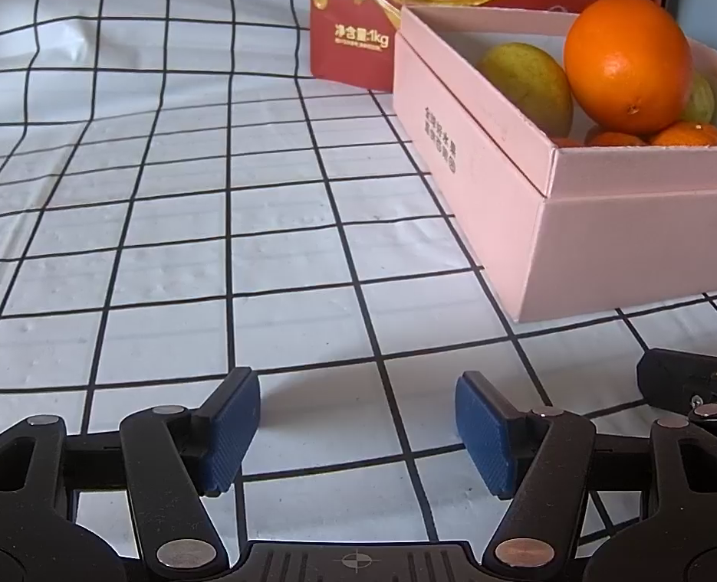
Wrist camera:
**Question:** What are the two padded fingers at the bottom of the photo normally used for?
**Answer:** Gripping and holding objects

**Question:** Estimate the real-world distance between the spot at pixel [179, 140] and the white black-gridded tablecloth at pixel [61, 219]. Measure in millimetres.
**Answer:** 94 mm

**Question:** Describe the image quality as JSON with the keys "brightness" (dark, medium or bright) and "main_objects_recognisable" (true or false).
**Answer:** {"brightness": "medium", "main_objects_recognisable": true}

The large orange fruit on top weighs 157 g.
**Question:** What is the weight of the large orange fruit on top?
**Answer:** 157 g

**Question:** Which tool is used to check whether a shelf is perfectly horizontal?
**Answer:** A spirit level

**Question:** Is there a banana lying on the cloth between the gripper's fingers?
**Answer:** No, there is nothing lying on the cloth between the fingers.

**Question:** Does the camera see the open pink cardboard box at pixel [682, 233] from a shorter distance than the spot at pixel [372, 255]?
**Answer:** yes

